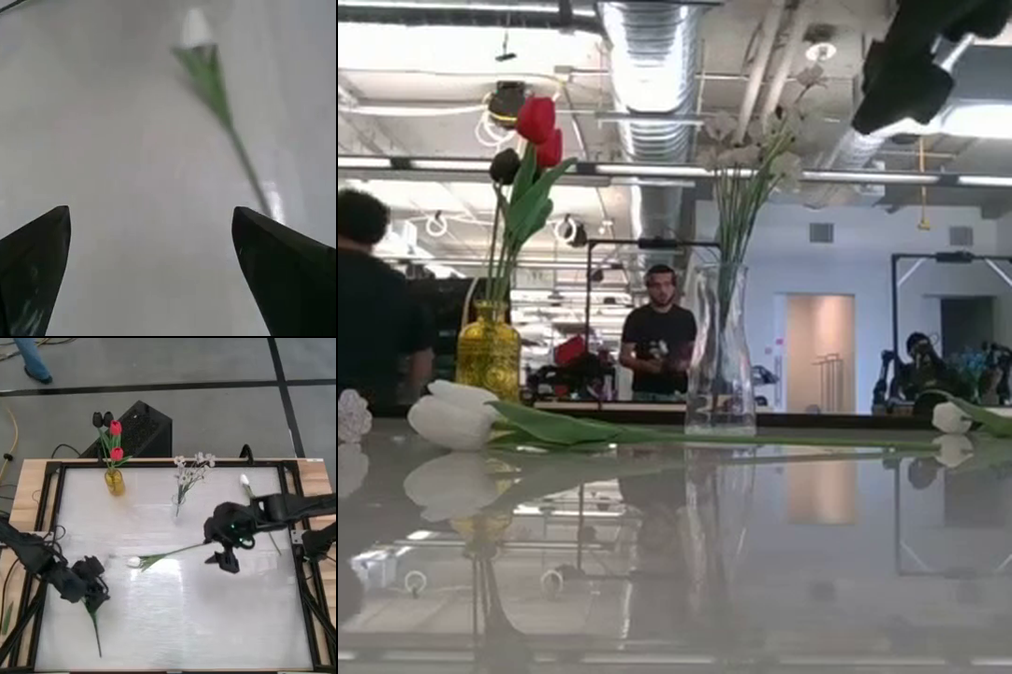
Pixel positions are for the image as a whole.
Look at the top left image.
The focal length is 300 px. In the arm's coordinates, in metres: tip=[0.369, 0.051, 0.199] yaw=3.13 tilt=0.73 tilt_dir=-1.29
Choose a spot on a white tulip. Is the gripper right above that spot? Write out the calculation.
White tulip: at (198, 33)
Going straight down, the gripper lands at: (187, 255)
Gap right in the picture ≈ 0.027 m
Gap up in the picture ≈ 0.222 m
Picture right, in the arm's axes = (cos(yaw), sin(yaw)) = (cos(3.13), sin(3.13)) = (-1.000, 0.012)
Picture up, in the arm's axes = (-sin(yaw), cos(yaw)) = (-0.012, -1.000)
Move = gap right * picture right + gap up * picture up = 0.027 * (-1.000, 0.012) + 0.222 * (-0.012, -1.000) = (-0.030, -0.222) m
New position = tip + move = (0.369, 0.051) + (-0.030, -0.222) = (0.339, -0.171) m
Distance to move = sqrt((-0.030)^2 + (-0.222)^2) = 0.224 m
Lined up (within 0.02 m)? 0.224 >= 0.02, so no
